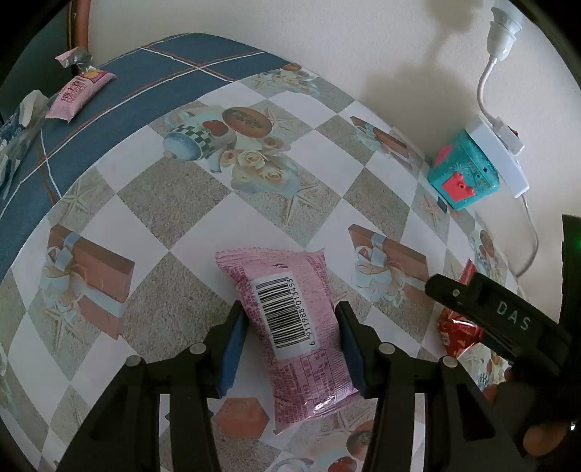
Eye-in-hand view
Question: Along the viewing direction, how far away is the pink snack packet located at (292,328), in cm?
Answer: 9.8 cm, roughly.

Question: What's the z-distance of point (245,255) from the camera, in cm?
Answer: 11.5 cm, roughly.

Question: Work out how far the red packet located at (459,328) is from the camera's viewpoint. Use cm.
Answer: 14.0 cm from the camera.

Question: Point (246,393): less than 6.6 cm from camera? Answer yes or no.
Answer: No.

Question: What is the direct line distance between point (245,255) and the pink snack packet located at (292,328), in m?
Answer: That's roughly 0.045 m.

